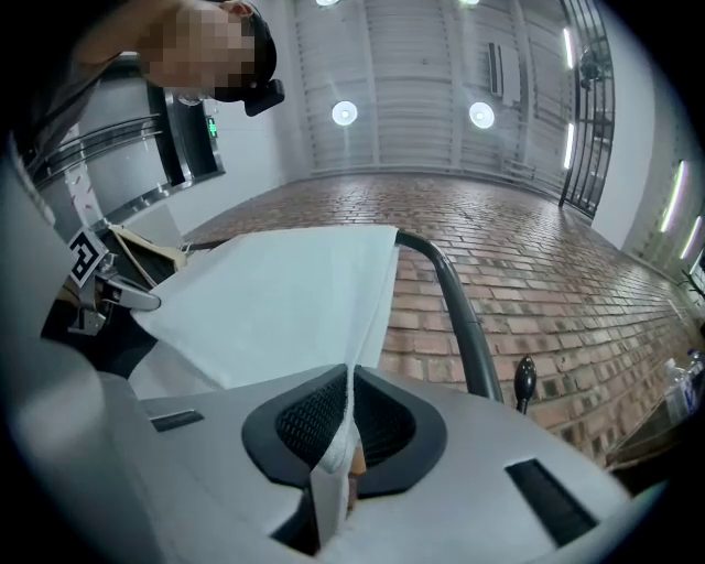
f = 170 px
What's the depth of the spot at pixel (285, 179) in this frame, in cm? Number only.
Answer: 331.1
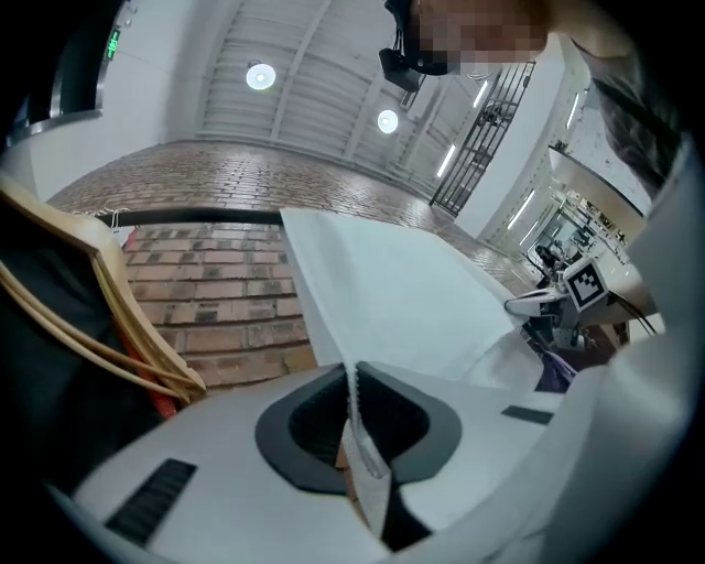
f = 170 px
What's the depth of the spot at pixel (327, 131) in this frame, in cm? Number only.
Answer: 322.0
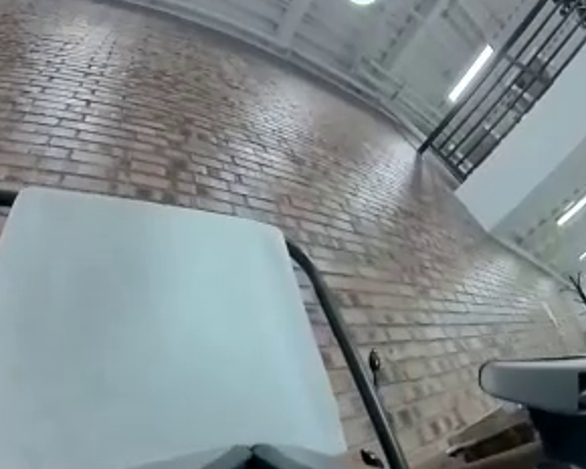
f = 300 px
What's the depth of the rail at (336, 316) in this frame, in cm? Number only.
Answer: 47.4
